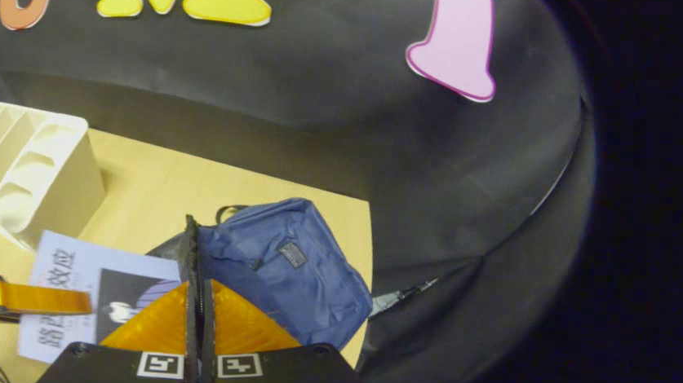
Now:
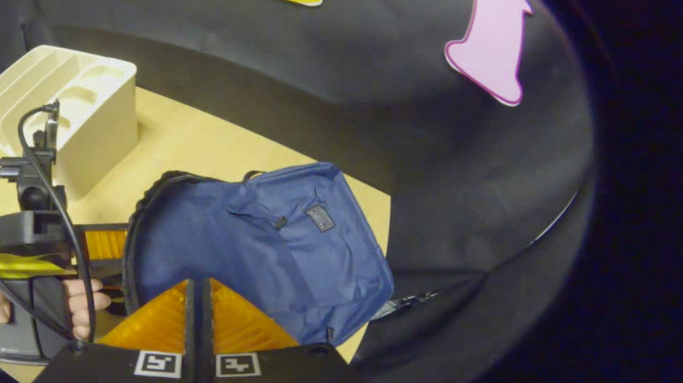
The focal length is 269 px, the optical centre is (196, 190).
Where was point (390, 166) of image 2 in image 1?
[363, 175]
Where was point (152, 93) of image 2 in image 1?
[111, 135]
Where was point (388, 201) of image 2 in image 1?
[367, 207]
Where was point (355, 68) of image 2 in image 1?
[312, 87]
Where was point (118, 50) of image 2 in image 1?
[70, 98]
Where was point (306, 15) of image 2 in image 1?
[254, 37]
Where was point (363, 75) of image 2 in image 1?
[322, 94]
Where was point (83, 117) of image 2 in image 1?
[47, 181]
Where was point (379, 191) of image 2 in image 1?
[356, 199]
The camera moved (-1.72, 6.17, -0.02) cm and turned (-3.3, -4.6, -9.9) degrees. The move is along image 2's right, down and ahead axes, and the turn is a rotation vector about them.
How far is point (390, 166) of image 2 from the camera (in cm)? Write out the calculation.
Same point in image 1: (363, 175)
Lens distortion: too large to triangulate
Depth by eye: about 45.5 cm
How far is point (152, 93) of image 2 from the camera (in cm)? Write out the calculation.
Same point in image 1: (111, 135)
Lens distortion: too large to triangulate
Depth by eye: about 69.8 cm
